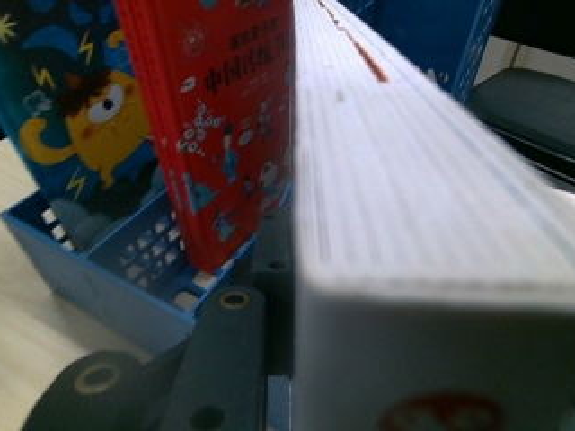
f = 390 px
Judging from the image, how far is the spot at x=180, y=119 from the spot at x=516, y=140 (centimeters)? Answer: 96.9
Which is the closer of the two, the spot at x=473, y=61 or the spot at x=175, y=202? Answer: spot at x=473, y=61
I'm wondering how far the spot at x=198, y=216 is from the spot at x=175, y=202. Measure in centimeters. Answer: 2.0
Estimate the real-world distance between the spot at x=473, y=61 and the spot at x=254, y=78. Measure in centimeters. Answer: 14.7
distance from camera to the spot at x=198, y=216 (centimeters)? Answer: 29.0
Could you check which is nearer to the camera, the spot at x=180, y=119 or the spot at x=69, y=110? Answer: spot at x=180, y=119
